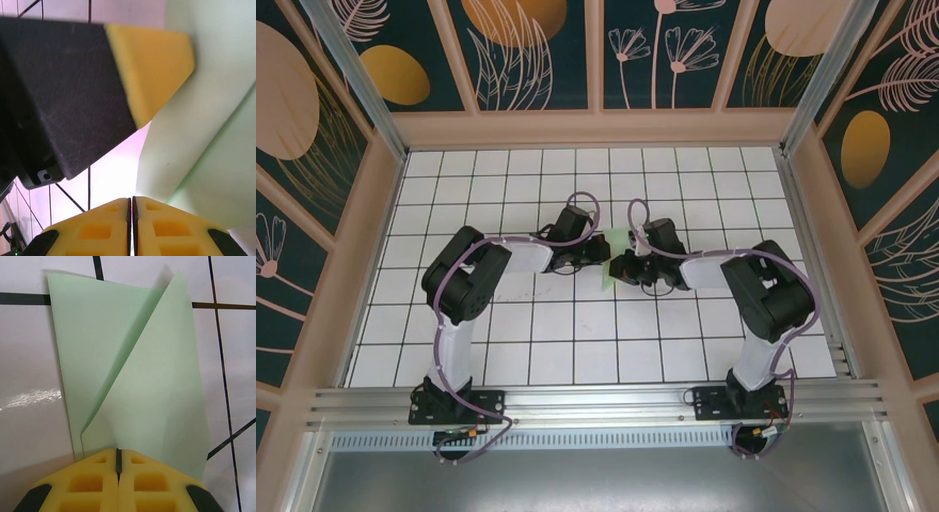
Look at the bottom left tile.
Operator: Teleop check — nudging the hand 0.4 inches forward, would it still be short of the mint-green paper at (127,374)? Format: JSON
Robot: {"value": true}
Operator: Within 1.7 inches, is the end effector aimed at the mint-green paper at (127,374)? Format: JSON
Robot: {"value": true}
